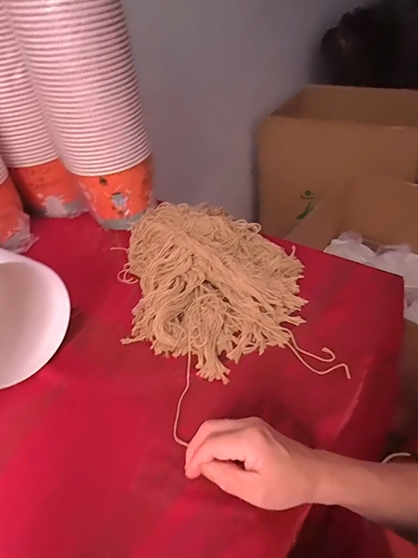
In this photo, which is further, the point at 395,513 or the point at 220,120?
the point at 220,120

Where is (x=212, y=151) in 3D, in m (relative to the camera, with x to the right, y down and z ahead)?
(0.017, -0.667, 1.823)

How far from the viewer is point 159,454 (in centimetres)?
39.5

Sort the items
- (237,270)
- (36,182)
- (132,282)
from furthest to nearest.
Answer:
(36,182) > (132,282) > (237,270)

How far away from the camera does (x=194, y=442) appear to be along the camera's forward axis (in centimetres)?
35.1

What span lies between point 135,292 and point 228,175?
1.46 m

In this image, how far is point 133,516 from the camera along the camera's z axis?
356 mm

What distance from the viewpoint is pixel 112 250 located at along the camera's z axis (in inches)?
26.79

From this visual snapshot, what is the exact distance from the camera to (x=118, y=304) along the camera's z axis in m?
0.58

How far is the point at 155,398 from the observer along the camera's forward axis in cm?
44.6

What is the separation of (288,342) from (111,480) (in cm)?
27.0

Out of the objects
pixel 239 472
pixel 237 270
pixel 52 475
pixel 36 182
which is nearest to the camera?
pixel 239 472

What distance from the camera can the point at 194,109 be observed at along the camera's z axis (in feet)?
5.69

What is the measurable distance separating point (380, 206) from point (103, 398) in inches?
47.43

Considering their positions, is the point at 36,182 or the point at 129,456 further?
the point at 36,182

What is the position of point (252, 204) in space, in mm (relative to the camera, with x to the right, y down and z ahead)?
(248, -432, 2018)

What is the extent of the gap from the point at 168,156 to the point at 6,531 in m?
2.00

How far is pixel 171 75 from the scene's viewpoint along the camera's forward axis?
1673mm

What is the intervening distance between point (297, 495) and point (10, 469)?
1.051 feet

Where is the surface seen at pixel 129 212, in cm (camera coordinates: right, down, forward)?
(-16.1, -13.4, 71.0)

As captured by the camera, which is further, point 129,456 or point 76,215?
point 76,215

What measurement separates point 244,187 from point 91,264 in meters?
1.41

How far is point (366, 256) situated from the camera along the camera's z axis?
1.10 meters
